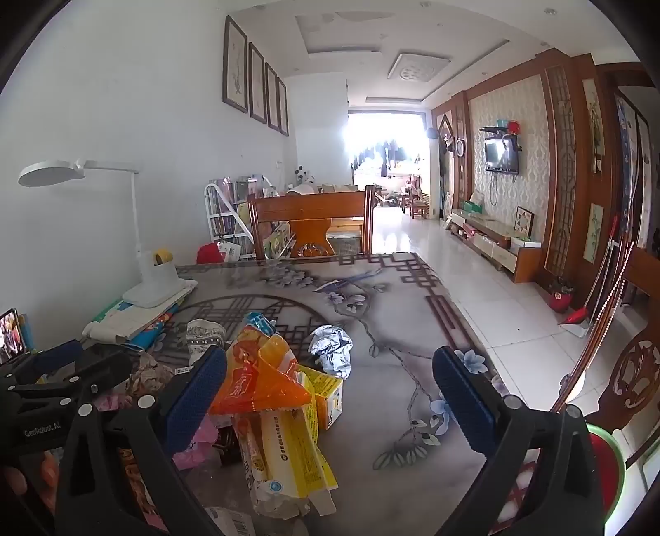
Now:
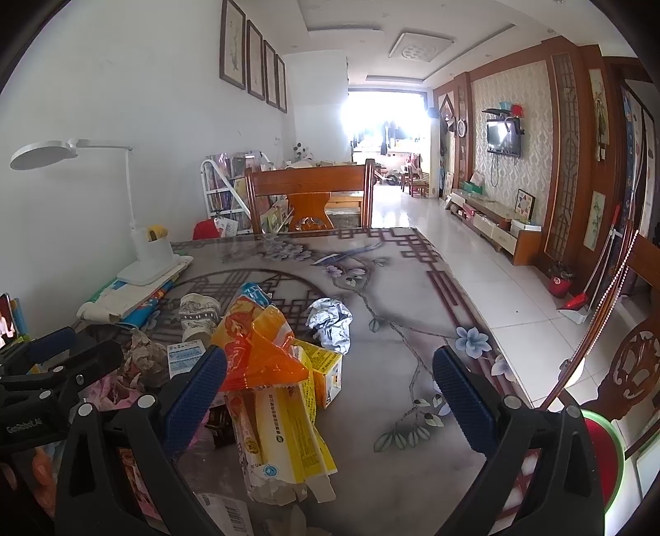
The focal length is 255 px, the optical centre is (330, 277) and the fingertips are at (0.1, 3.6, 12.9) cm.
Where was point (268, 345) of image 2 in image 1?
[273, 372]
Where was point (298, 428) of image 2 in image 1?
[301, 448]
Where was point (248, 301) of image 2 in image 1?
[254, 330]
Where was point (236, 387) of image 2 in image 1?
[244, 410]
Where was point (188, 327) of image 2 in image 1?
[195, 352]
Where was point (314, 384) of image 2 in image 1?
[317, 407]
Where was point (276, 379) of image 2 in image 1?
[282, 402]
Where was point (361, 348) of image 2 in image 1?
[362, 372]
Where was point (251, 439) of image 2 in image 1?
[258, 458]
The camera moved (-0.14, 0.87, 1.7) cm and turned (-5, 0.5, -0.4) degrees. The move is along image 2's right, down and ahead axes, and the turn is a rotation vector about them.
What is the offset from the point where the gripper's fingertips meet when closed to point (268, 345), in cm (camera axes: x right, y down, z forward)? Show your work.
In image 1: (273, 372)
Lens distortion: small
Corrected for the turn = (273, 372) rotated by (5, -0.5, 0.4) degrees = (272, 347)
Shift in x = 272 - 268 = 4 px, too small to triangulate
Depth: about 18.4 cm
Right of the camera: about -4.7 cm
Down from the camera: about 5.1 cm
From the fingertips = (right, down, depth) - fingertips = (-4.7, 5.1, 18.4) - (0.1, 3.6, 12.9) = (-4.8, 1.5, 5.5) cm
Would closing now pinch that exact spot? no
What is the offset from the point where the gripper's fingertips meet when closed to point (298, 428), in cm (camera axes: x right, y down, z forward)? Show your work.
In image 1: (301, 448)
Lens distortion: too large to triangulate
Depth: about 17.2 cm
Right of the camera: about -2.5 cm
Down from the camera: about 11.7 cm
From the fingertips = (right, down, depth) - fingertips = (-2.5, 11.7, 17.2) - (0.1, 3.6, 12.9) = (-2.6, 8.1, 4.3) cm
Would closing now pinch that exact spot? no
